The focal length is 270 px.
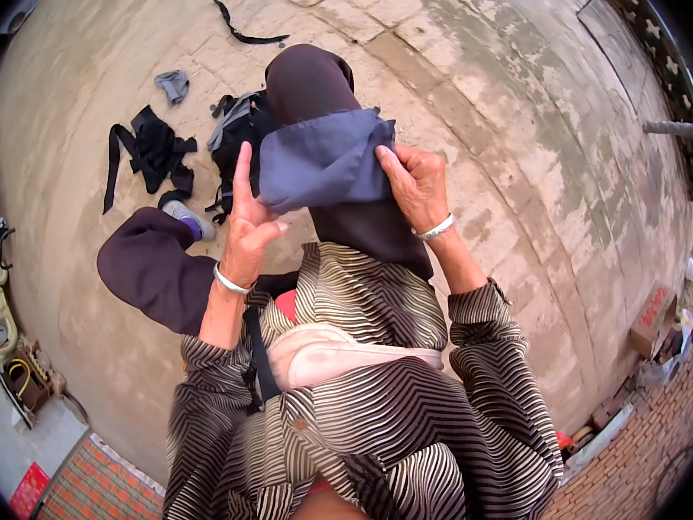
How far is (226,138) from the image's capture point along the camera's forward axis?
0.618 metres

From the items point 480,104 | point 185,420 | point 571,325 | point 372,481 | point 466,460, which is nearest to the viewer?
point 372,481

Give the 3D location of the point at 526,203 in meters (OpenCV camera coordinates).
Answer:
(0.622, -0.195, 0.751)

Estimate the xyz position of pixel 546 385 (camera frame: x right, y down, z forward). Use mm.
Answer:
(1107, 682, 1029)

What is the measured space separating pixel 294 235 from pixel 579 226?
1.105 meters

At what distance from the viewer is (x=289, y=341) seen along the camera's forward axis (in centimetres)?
31.0

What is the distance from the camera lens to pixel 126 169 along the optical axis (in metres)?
0.694

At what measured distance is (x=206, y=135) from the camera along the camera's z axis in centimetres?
68.3

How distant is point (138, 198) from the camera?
0.740 meters

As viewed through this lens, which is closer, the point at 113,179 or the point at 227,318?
the point at 227,318

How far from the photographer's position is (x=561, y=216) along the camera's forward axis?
75.5cm

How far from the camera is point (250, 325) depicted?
0.361 m

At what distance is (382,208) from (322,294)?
0.131 meters

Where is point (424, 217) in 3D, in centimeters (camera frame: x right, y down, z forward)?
(8.5, -4.6, 28.2)

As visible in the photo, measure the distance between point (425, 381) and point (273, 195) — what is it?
0.838 feet

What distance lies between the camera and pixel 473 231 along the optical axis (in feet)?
2.558

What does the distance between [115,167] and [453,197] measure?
1236 mm

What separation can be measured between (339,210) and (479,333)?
0.793 ft

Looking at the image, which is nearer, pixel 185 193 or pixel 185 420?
pixel 185 420

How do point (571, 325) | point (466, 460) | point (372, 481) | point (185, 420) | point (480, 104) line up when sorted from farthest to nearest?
1. point (571, 325)
2. point (480, 104)
3. point (185, 420)
4. point (466, 460)
5. point (372, 481)

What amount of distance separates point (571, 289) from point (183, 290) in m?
1.327

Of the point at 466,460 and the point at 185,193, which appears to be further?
the point at 185,193

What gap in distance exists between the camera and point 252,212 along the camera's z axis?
0.952 feet
